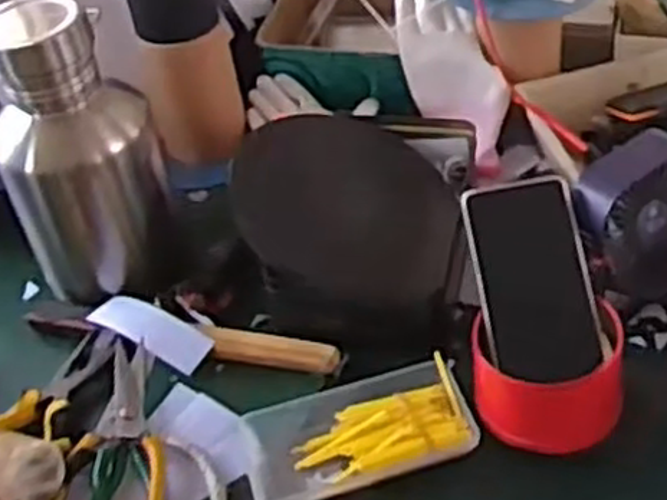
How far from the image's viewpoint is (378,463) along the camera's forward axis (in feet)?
2.213

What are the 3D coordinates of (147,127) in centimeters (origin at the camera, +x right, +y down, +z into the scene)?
(-14.2, -9.5, 77.6)

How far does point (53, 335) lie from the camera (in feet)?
2.720

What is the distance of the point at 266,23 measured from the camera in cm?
99.9

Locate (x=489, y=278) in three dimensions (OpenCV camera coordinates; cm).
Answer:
(10.8, 1.9, 68.4)

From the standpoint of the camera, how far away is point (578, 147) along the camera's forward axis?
0.845 m

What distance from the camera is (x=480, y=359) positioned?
0.682 metres

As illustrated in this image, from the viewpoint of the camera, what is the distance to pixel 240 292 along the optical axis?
808 mm

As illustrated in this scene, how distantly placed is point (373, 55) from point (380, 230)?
9.48 inches

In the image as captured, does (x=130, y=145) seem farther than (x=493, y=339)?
Yes

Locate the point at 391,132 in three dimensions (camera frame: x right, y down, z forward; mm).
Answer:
(51, -102, 859)

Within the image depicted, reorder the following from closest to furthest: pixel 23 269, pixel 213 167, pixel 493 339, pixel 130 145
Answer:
pixel 493 339 < pixel 130 145 < pixel 23 269 < pixel 213 167

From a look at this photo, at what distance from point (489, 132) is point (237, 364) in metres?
0.321

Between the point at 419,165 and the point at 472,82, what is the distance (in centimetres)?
11.1

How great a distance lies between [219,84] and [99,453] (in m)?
0.374

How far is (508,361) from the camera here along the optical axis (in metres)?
0.677

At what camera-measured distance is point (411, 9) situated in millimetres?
914

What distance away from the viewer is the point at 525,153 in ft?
2.981

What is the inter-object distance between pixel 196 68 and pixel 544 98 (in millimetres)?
320

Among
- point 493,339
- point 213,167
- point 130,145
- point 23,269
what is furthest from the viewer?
point 213,167

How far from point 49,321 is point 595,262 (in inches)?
16.84

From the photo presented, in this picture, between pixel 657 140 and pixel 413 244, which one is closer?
pixel 657 140
